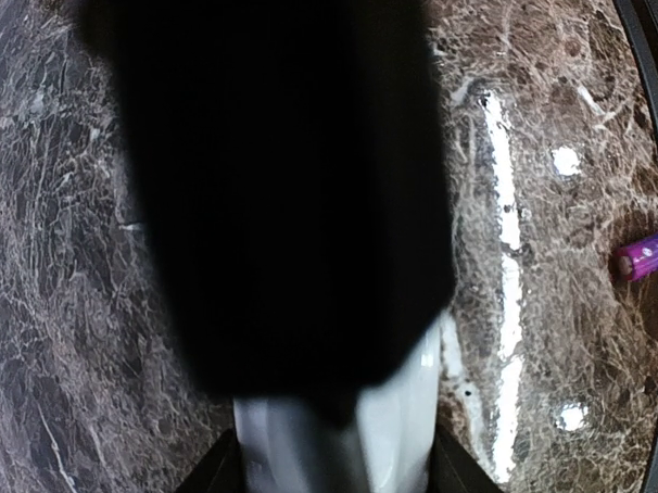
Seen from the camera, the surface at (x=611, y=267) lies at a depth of 8.8 cm.
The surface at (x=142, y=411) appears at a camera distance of 11.0 cm.
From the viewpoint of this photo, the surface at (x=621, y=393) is 8.5 cm away.
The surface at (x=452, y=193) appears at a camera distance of 9.7 cm.
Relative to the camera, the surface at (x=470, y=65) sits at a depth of 9.8 cm.
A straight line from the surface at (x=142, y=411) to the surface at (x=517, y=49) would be 17.2 cm long.
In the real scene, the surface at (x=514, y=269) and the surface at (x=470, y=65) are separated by 6.2 cm, point to point.
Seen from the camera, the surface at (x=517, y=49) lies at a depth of 9.6 cm.
